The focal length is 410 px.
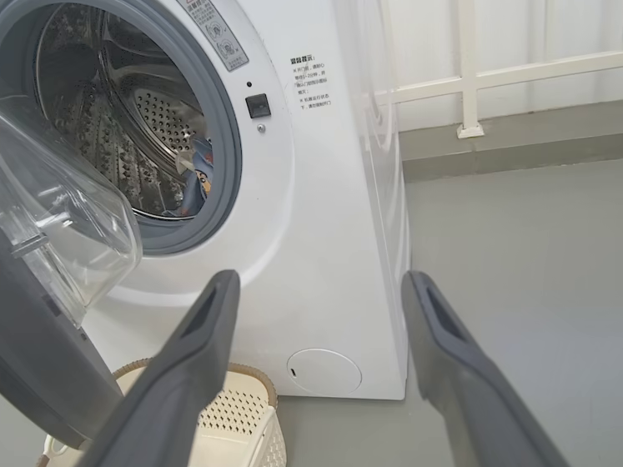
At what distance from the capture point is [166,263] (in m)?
0.540

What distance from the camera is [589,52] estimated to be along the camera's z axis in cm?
99.4

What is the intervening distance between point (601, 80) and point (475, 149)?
37.2 centimetres

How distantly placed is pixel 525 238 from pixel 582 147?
1.193 feet

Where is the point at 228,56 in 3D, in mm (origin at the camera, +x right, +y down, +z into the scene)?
(-76, -162, 364)

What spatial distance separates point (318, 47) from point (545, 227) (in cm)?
74.9

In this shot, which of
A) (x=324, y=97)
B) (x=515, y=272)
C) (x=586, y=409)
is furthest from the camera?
(x=515, y=272)

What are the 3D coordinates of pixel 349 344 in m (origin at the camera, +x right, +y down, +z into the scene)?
(0.048, 0.142, 0.527)

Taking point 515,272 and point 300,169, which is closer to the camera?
point 300,169

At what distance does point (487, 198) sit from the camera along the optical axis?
100.7 cm

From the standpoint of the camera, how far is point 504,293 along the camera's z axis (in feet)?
2.414

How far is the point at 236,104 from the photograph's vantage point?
39.0 centimetres

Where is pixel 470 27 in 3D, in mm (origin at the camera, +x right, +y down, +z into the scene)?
(384, -497, 961)

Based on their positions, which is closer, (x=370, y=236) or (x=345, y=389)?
(x=370, y=236)

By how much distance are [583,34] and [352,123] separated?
0.959 m

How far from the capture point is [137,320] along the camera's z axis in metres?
0.592

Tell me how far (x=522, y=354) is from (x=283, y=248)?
1.365ft

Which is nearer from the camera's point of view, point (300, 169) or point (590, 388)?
point (300, 169)

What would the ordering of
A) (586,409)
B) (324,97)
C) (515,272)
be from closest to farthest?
(324,97)
(586,409)
(515,272)

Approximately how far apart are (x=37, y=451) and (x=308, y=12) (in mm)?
779

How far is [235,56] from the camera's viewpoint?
1.189ft

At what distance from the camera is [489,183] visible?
1.067 m

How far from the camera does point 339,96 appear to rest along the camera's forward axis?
34.8cm
